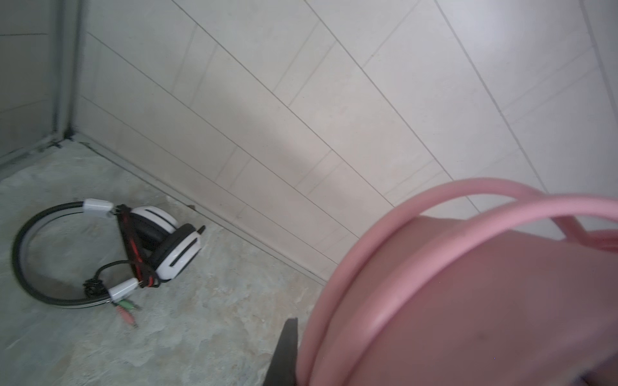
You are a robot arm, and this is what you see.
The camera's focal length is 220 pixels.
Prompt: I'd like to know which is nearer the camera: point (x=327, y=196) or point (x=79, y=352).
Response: Of point (x=327, y=196) and point (x=79, y=352), the camera is closer to point (x=79, y=352).

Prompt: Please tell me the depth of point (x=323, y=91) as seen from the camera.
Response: From where the picture was taken, point (x=323, y=91) is about 0.397 metres away.

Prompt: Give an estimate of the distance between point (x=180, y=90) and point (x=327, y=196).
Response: The actual distance between point (x=180, y=90) and point (x=327, y=196) is close to 0.375 metres.

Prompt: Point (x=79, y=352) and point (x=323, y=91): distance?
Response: Going straight from point (x=79, y=352) to point (x=323, y=91) covers 0.533 metres.

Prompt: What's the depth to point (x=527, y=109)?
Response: From the lens, point (x=527, y=109) is about 0.382 metres away.

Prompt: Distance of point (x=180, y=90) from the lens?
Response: The z-distance from the camera to point (x=180, y=90) is 0.415 metres.

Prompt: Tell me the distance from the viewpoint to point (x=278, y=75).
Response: The estimated depth of point (x=278, y=75) from the camera is 0.388 metres.

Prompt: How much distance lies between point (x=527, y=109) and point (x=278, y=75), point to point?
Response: A straight line from point (x=527, y=109) to point (x=278, y=75) would be 0.446 metres long.

